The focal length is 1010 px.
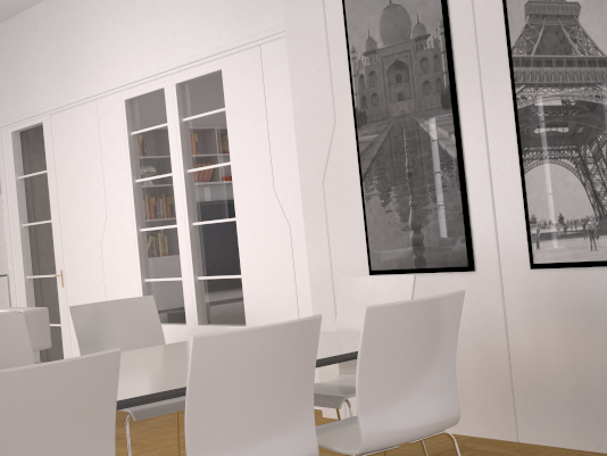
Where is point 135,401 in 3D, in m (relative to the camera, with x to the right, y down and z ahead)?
(-0.52, 0.54, 3.10)

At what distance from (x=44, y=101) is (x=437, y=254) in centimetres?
506

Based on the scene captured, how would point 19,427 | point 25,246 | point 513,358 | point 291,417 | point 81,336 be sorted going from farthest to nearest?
point 25,246
point 513,358
point 81,336
point 291,417
point 19,427

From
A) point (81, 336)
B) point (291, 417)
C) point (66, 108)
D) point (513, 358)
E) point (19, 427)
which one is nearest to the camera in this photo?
point (19, 427)

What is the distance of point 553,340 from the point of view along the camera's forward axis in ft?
16.4

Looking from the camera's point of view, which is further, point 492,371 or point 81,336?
point 492,371

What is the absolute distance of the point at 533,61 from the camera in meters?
4.94

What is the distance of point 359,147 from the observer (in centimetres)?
589

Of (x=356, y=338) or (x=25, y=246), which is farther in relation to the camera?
(x=25, y=246)

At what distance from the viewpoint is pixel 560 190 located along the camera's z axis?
4.88 m

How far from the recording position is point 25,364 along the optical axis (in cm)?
452

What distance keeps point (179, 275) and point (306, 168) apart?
1983mm

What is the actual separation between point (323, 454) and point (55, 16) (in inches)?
210

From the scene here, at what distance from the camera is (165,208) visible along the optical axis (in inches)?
312

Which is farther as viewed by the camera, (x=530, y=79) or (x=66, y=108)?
(x=66, y=108)

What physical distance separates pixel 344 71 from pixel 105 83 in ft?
10.2

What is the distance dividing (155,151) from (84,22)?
1.50 meters

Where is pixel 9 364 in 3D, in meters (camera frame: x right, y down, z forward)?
(-1.32, 0.61, 4.48)

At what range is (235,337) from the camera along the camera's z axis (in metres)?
2.82

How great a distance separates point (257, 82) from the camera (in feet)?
22.5

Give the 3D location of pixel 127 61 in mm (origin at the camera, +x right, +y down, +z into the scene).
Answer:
(-1427, -1348, 8102)

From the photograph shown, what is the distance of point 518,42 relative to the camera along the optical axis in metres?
4.99

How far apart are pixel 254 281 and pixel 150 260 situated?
142cm
